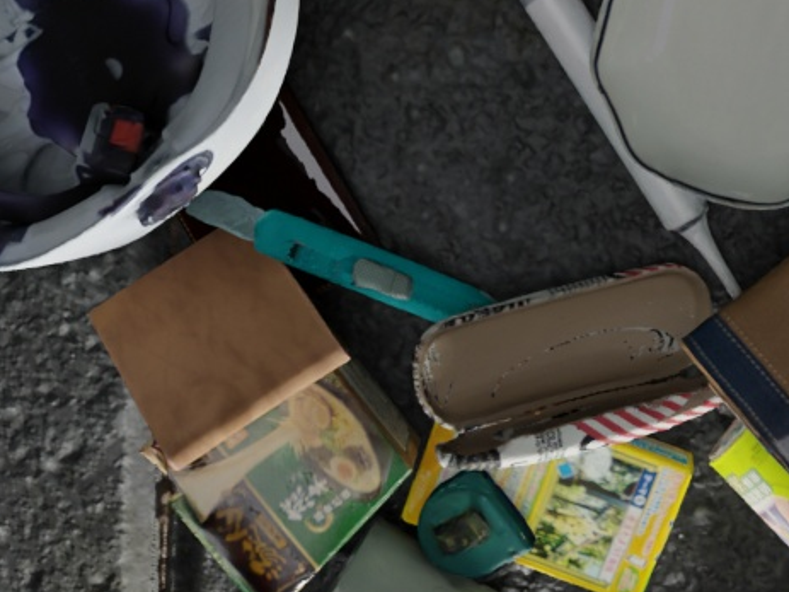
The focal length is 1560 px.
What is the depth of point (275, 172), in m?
0.82
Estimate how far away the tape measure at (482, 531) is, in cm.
83.2
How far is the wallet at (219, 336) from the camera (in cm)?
78.5
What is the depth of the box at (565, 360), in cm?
79.3
